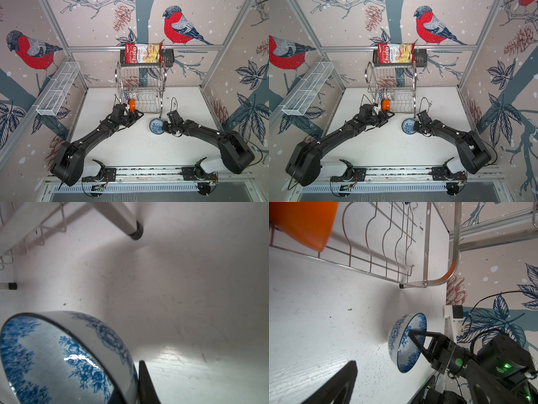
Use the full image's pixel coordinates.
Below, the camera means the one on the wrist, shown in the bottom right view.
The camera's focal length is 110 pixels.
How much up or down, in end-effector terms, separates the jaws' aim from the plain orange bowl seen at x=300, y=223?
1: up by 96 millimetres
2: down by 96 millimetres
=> 1: up by 96 millimetres
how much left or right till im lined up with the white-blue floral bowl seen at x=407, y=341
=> left by 7 millimetres
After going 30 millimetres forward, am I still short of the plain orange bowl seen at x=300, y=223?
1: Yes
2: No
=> 2: No
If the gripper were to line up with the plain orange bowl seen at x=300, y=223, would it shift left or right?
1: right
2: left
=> 2: left
